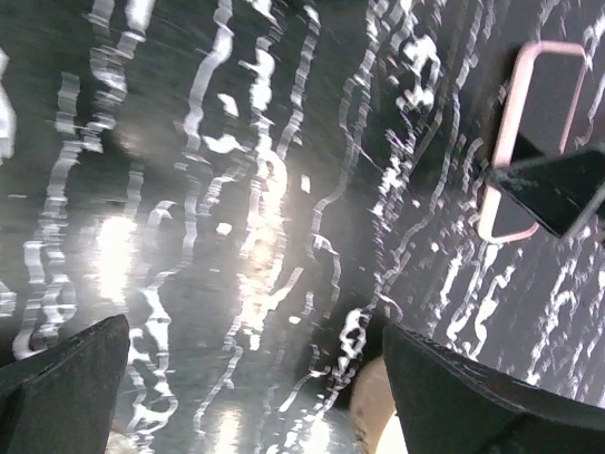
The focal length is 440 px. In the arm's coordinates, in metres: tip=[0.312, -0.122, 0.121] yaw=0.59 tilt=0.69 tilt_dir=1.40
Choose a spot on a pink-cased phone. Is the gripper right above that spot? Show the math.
Pink-cased phone: at (530, 50)
Going straight down, the gripper lands at: (160, 239)
Offset right in the picture ≈ 0.289 m
Offset up in the picture ≈ 0.108 m
Picture right, in the arm's axes = (cos(yaw), sin(yaw)) = (cos(0.59), sin(0.59)) = (0.831, 0.556)
Picture up, in the arm's axes = (-sin(yaw), cos(yaw)) = (-0.556, 0.831)
Move = offset right * picture right + offset up * picture up = 0.289 * (0.831, 0.556) + 0.108 * (-0.556, 0.831) = (0.180, 0.250) m
Goal = tip + move = (0.312, -0.122) + (0.180, 0.250) = (0.492, 0.128) m
Length of the move = sqrt(0.180^2 + 0.250^2) = 0.308 m
Lined up (within 0.02 m)? 0.308 >= 0.02, so no
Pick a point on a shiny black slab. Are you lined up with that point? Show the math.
Shiny black slab: at (374, 99)
Going straight down, the gripper lands at: (160, 239)
Offset right in the picture ≈ 0.143 m
Offset up in the picture ≈ 0.072 m
Picture right, in the arm's axes = (cos(yaw), sin(yaw)) = (cos(0.59), sin(0.59)) = (0.831, 0.556)
Picture up, in the arm's axes = (-sin(yaw), cos(yaw)) = (-0.556, 0.831)
Move = offset right * picture right + offset up * picture up = 0.143 * (0.831, 0.556) + 0.072 * (-0.556, 0.831) = (0.079, 0.139) m
Goal = tip + move = (0.312, -0.122) + (0.079, 0.139) = (0.391, 0.017) m
Length of the move = sqrt(0.079^2 + 0.139^2) = 0.160 m
Lined up (within 0.02 m)? 0.160 >= 0.02, so no
